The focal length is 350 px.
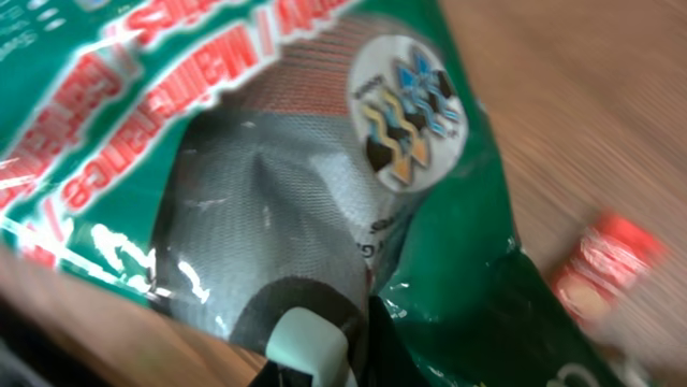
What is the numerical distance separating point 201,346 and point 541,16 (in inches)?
12.83

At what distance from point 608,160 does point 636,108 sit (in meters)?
0.030

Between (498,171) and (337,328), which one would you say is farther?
(498,171)

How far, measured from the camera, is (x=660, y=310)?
0.681 feet

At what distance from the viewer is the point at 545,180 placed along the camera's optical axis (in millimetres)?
204

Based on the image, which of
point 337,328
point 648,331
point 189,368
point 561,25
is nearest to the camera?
point 337,328

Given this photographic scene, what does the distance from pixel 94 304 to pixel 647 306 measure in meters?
0.403

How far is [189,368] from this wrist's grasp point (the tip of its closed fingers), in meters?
0.254

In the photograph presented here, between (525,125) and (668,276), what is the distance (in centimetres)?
12.4

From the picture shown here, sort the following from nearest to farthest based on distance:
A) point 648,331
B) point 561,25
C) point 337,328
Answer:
point 337,328, point 561,25, point 648,331

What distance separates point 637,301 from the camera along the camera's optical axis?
209 mm

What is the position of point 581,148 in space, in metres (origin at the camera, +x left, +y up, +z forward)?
(-0.135, 0.026, 0.197)

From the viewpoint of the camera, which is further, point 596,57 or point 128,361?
point 128,361

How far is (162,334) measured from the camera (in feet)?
0.935

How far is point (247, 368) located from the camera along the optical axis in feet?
0.903

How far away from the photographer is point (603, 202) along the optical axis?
201mm

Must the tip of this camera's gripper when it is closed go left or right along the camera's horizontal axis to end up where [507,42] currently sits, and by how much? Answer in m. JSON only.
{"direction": "right", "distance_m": 0.091}

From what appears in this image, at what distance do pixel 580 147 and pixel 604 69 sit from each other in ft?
0.140

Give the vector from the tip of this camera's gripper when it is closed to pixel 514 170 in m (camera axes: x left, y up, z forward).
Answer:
(-0.102, 0.048, 0.110)

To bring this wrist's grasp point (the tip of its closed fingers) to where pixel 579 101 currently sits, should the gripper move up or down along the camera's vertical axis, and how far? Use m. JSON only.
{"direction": "up", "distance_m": 0.085}

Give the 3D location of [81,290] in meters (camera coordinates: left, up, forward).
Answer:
(0.222, -0.081, 0.290)

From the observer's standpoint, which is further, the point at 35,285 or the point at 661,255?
the point at 35,285

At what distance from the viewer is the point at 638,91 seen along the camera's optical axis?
18.5 cm

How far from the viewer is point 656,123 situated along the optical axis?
0.614 feet

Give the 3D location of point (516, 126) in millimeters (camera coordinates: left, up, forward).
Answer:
(-99, 39, 200)

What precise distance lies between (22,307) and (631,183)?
46.6 cm

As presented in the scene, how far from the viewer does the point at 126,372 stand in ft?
0.986
